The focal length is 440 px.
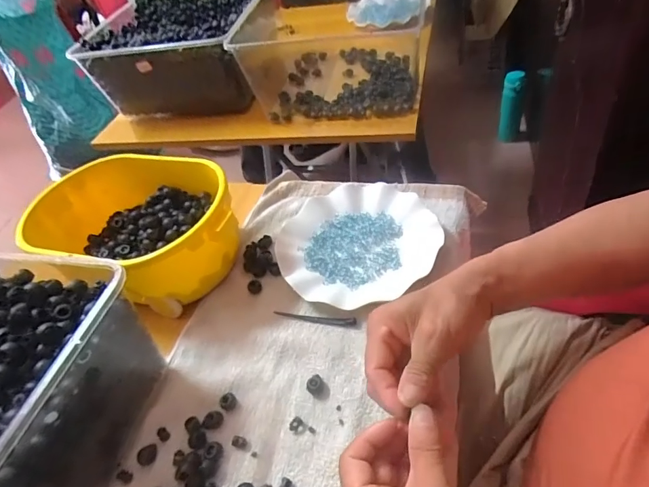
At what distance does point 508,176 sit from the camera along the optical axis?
1.428 metres

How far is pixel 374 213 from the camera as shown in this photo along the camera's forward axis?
1.751 ft

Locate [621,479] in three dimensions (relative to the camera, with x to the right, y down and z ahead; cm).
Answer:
(17.5, 13.9, 24.2)

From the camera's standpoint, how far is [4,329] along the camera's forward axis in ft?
1.183

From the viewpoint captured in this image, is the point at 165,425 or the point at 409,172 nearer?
the point at 165,425

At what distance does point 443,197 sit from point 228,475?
39.0 cm

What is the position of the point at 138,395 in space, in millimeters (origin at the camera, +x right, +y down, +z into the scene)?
(-177, 146, 435)

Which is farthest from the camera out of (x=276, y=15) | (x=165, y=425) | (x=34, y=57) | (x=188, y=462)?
(x=34, y=57)

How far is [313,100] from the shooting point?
2.491 feet

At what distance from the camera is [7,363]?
34.7cm

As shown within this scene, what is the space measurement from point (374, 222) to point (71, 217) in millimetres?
375

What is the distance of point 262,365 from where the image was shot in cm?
43.8

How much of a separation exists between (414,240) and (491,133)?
49.61 inches

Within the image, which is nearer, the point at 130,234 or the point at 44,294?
the point at 44,294

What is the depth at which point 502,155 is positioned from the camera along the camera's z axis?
139.5 centimetres

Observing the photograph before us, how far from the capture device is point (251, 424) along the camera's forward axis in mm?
401

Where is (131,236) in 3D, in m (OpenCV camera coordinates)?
(-0.223, -0.008, 0.528)

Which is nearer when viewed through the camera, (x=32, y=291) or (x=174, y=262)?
(x=32, y=291)

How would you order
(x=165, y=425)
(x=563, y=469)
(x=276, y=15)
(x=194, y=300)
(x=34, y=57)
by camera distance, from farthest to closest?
(x=34, y=57) → (x=276, y=15) → (x=194, y=300) → (x=165, y=425) → (x=563, y=469)

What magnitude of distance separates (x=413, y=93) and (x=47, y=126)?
1.277 meters

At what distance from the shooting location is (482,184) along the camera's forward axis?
145.2 centimetres

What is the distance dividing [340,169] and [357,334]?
0.972 metres

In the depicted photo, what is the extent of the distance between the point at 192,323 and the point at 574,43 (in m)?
1.509
